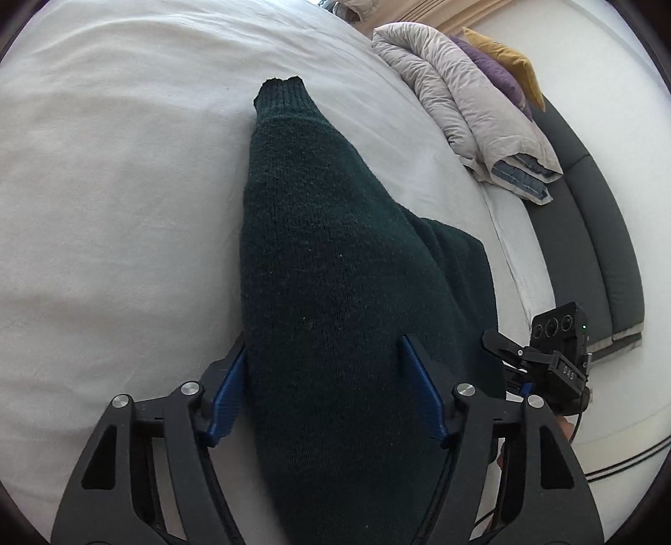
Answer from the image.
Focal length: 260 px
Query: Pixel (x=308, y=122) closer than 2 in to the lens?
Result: No
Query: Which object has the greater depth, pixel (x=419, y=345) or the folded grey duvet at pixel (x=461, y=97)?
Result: The folded grey duvet at pixel (x=461, y=97) is the more distant one.
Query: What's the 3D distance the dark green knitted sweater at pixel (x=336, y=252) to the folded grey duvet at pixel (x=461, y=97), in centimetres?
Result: ~86.9 cm
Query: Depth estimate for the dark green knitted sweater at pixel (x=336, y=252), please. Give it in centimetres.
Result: That's 10.1 cm.
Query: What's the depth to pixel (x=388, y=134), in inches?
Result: Close to 11.4 in.
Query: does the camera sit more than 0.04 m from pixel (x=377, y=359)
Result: Yes
